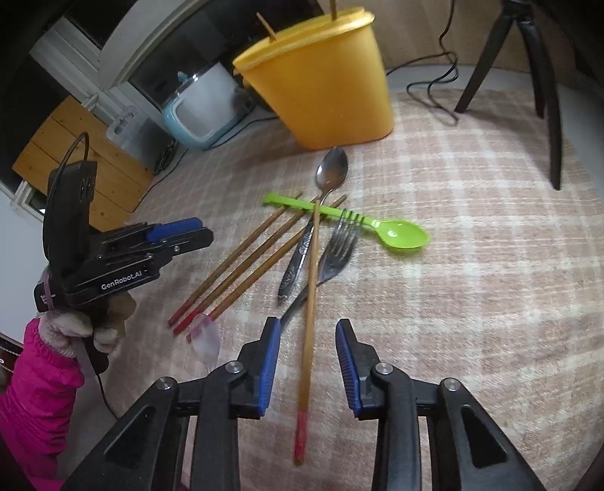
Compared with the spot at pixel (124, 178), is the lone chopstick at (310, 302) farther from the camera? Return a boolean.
False
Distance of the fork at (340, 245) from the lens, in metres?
Estimated at 0.19 metres.
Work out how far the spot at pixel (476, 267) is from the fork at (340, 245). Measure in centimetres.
Just about 11 centimetres.
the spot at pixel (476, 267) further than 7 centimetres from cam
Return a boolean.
True
